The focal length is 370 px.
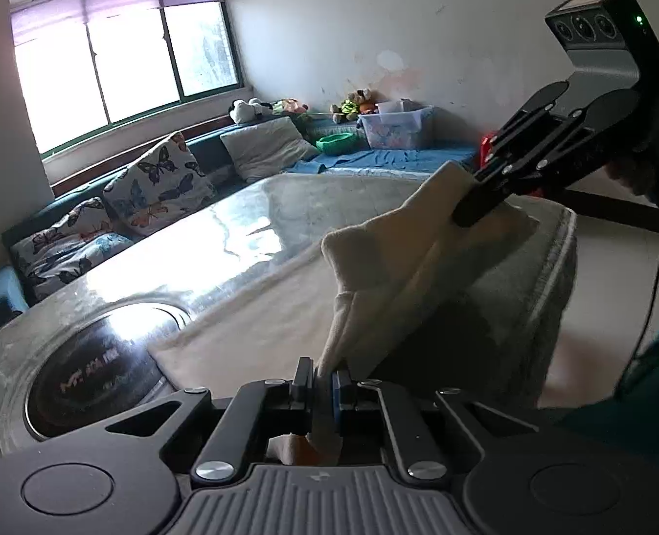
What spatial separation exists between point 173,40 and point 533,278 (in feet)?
10.902

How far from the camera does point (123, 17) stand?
6.852ft

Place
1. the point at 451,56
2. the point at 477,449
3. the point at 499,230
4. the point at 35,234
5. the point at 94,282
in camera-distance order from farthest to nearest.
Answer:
the point at 451,56, the point at 35,234, the point at 94,282, the point at 499,230, the point at 477,449

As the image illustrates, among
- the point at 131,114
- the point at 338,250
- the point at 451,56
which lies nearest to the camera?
the point at 338,250

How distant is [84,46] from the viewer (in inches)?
77.44

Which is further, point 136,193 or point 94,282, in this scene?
point 136,193

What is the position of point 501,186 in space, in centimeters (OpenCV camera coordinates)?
(10.3, -4.9, 19.7)

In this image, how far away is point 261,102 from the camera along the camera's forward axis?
8.257 feet

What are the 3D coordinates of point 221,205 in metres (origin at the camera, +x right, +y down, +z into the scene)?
(-0.232, -0.136, 0.755)

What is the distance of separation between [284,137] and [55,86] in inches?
74.86

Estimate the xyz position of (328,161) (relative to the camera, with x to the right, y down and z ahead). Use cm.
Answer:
(-0.4, -65.2, 216.2)

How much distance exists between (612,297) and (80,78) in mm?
3585

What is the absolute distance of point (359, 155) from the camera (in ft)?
7.097

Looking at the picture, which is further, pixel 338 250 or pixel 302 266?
pixel 302 266

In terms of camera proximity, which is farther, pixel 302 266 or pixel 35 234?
pixel 35 234

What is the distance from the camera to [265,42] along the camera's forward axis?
2.643m

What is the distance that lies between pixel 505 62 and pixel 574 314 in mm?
1379

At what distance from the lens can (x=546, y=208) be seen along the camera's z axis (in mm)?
453

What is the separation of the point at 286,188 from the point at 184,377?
532 millimetres

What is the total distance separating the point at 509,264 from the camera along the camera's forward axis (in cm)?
35.3

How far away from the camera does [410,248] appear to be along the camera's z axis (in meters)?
0.197

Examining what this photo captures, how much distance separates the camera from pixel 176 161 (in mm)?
1969

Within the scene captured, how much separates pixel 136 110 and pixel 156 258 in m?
2.651
